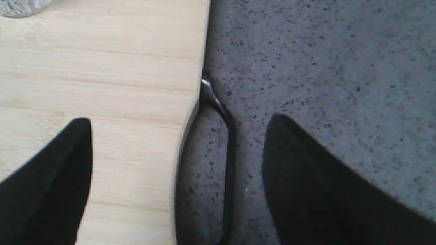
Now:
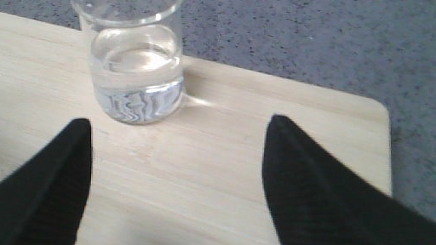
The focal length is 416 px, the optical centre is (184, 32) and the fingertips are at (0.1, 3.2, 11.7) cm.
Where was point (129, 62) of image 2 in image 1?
out of view
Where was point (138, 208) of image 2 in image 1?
[32, 74]
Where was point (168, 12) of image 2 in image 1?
out of view
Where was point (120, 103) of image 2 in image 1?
[5, 3]
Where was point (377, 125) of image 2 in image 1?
out of view
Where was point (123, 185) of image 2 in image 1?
[18, 61]
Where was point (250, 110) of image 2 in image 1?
out of view
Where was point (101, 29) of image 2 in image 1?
out of view
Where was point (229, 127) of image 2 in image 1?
[96, 5]
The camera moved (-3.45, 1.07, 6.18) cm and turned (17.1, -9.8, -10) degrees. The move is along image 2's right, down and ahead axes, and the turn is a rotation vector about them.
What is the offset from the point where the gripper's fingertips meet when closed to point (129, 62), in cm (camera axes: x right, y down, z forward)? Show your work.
In image 1: out of view, so can't triangulate
Depth by eye ≈ 17.7 cm
Right of the camera = (x − centre x) × depth / focal length = (129 − 184) × 17.7 / 416 = -2.3 cm
Down from the camera = (y − centre y) × depth / focal length = (62 − 32) × 17.7 / 416 = 1.3 cm
From the fingertips = (right, down, depth) − fingertips = (-2.3, 1.3, 17.7) − (0.1, 3.2, 11.7) = (-2.4, -1.9, 6.0) cm
Is that point where the fingertips would close? no
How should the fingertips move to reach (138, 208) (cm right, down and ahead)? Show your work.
In image 1: (32, 74)
Lens distortion: small
Without the rotation = (32, 74) rotated by (-17.1, 9.8, 10) degrees = (85, 179)
Shift in x = 85 − 138 = -53 px
Pixels from centre = 85 − 184 = -99 px
Depth = (focal length × move right − pixels from centre × move ahead) / shift = (416 × (-3.45) − (-99) × 6.18) / (-53) = (-1435.2 − (-611.82)) / (-53) = -823.38 / (-53) = 15.5 cm
Right of the camera = (x − centre x) × depth / focal length = (138 − 184) × 15.5 / 416 = -1.7 cm
Down from the camera = (y − centre y) × depth / focal length = (208 − 32) × 15.5 / 416 = 6.6 cm
From the fingertips = (right, down, depth) − fingertips = (-1.7, 6.6, 15.5) − (0.1, 3.2, 11.7) = (-1.8, 3.4, 3.8) cm
Is that point where the fingertips would close? no
